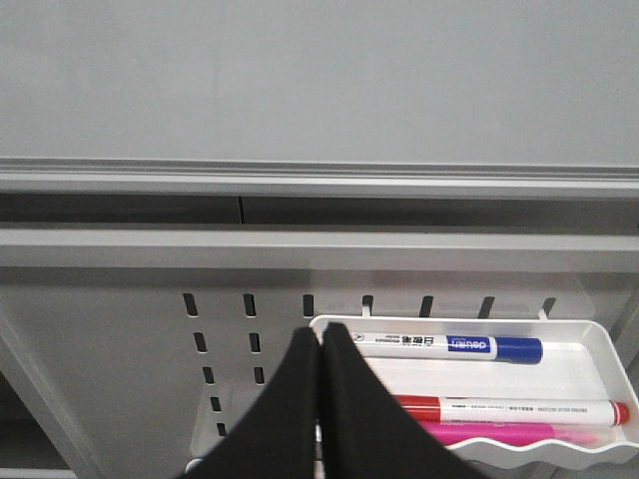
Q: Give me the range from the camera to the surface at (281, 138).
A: Approx. 9.6 in
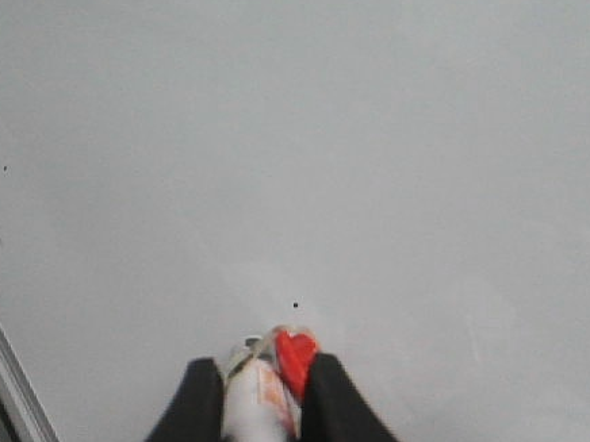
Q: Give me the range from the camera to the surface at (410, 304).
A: Approx. 7.6 in
